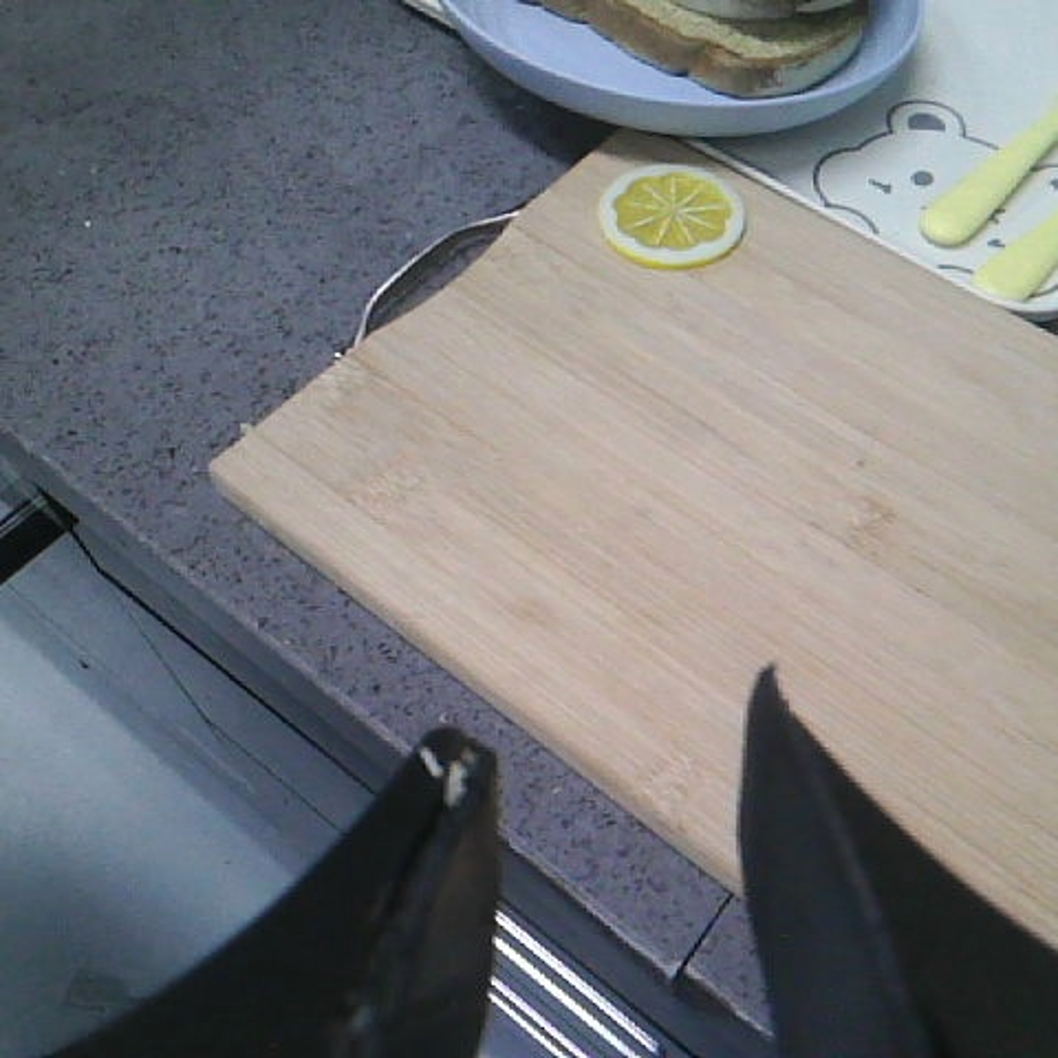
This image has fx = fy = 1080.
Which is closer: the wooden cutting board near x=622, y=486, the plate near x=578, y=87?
Between the plate near x=578, y=87 and the wooden cutting board near x=622, y=486, the nearer to the camera turns out to be the wooden cutting board.
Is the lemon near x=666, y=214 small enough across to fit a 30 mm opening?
no
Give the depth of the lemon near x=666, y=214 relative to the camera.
The lemon near x=666, y=214 is at a depth of 43.2 cm.
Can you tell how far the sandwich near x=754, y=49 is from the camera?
Measured from the camera, the sandwich near x=754, y=49 is 46.3 cm away.
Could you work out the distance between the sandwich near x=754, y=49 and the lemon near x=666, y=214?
As the crow flies, the sandwich near x=754, y=49 to the lemon near x=666, y=214 is 9.2 cm.
